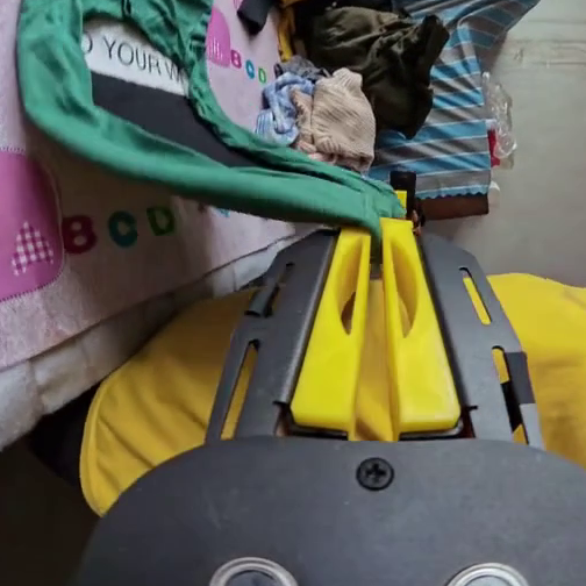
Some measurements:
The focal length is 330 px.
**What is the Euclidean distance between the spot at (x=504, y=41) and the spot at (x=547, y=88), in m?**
Just about 0.371 meters.

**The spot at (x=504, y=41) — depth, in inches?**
Looks like 45.5 inches.

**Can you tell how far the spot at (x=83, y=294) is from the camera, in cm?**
Depth: 27.5 centimeters.

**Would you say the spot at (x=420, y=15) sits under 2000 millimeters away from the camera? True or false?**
true

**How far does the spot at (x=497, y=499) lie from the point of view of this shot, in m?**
I'd estimate 0.044 meters.

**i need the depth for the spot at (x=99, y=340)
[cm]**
That's 29.6 centimeters.

